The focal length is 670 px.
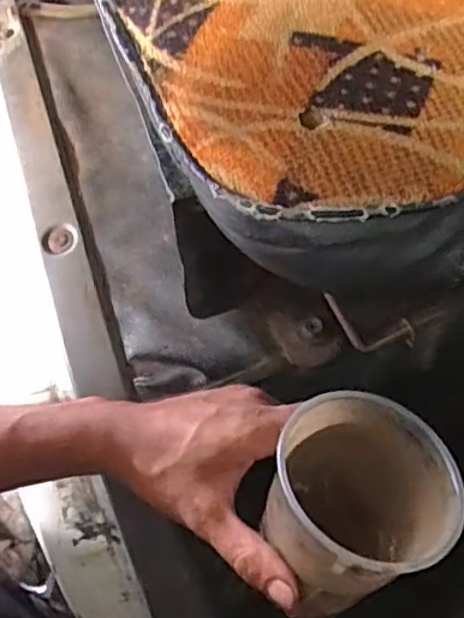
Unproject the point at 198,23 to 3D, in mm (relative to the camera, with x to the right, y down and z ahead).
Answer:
(-17, -143, 325)

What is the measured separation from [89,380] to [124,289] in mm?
70

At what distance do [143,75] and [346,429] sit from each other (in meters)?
0.227

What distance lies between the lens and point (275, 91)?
29.5cm

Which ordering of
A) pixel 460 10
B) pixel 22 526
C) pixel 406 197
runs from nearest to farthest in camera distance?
pixel 406 197, pixel 460 10, pixel 22 526

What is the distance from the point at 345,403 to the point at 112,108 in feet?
1.131

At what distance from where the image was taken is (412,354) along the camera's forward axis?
45.2 cm

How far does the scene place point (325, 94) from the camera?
295 millimetres

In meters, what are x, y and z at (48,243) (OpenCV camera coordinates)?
(-0.140, -0.050, 0.501)

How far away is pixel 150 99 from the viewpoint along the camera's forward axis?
1.069 feet

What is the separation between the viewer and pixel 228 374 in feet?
1.505

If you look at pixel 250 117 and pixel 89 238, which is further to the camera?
pixel 89 238

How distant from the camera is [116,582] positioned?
53.0 cm

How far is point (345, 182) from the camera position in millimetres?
283

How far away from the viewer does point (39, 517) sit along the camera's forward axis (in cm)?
51.1

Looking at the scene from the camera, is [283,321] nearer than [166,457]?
No

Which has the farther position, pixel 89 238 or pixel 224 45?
pixel 89 238

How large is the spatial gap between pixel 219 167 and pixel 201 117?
0.094 feet

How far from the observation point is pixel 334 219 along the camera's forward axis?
0.281 meters

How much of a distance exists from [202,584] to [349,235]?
310 millimetres

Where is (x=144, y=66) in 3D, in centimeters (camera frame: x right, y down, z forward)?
(-4.5, -12.5, 33.3)

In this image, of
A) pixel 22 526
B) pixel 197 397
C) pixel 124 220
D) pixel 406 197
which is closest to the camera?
pixel 406 197

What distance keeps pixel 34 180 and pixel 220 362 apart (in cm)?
21.2
